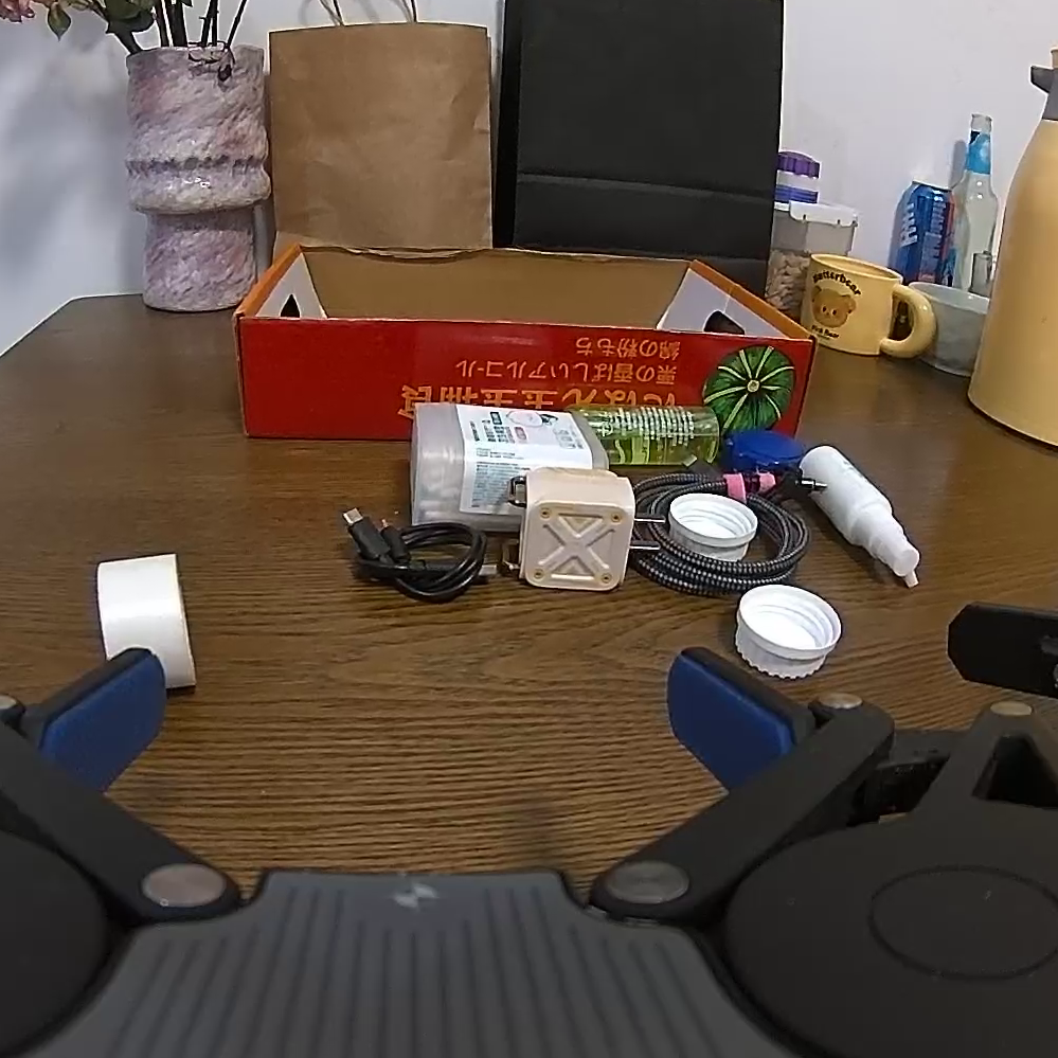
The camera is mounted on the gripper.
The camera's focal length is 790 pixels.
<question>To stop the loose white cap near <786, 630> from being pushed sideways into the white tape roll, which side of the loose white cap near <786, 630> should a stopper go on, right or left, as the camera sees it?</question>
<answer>Left.</answer>
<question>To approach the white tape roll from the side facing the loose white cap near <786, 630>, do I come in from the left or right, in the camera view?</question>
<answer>Right.</answer>
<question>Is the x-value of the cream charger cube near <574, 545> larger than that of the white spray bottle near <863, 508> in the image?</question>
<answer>No.</answer>
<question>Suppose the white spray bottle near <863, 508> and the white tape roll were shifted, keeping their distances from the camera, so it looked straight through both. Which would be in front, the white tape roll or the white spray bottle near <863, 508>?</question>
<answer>The white tape roll.</answer>
